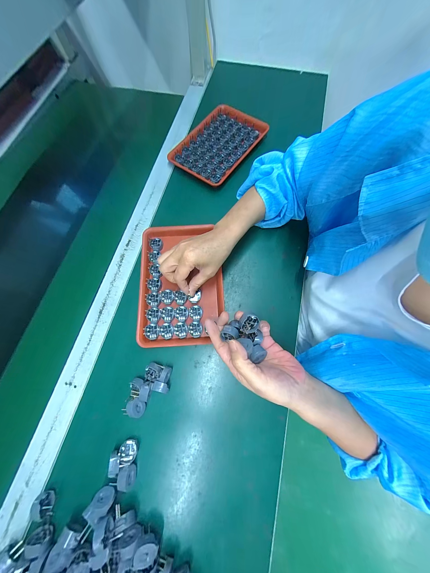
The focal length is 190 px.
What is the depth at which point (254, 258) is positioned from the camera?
392 millimetres

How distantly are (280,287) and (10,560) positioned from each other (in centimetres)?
55.6

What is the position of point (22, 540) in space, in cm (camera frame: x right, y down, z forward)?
(-26.5, 35.1, 25.5)

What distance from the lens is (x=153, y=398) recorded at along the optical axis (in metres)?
0.319

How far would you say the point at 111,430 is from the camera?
307mm

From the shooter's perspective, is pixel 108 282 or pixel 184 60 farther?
pixel 184 60

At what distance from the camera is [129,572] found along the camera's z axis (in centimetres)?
24.0

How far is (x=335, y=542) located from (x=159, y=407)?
1.267 meters

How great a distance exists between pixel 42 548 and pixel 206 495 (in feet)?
0.735

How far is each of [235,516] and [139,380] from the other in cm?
24.5

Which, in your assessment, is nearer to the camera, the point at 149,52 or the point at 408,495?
the point at 408,495

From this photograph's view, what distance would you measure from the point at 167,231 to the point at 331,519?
1474 millimetres

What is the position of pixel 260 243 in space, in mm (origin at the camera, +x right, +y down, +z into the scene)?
(98, -94, 403)

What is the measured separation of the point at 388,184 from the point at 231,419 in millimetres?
370

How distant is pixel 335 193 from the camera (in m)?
0.249

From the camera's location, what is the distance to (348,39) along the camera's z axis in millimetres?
599

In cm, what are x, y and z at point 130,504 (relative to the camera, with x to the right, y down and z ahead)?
(-12.4, 32.1, 27.3)

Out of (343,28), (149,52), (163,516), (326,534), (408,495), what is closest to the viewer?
(408,495)

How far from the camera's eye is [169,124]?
715 mm

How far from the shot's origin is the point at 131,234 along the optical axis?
410mm

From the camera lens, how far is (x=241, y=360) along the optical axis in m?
0.223

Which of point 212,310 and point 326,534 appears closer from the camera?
point 212,310

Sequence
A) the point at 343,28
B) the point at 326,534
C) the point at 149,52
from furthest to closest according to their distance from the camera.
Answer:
the point at 326,534 > the point at 149,52 > the point at 343,28
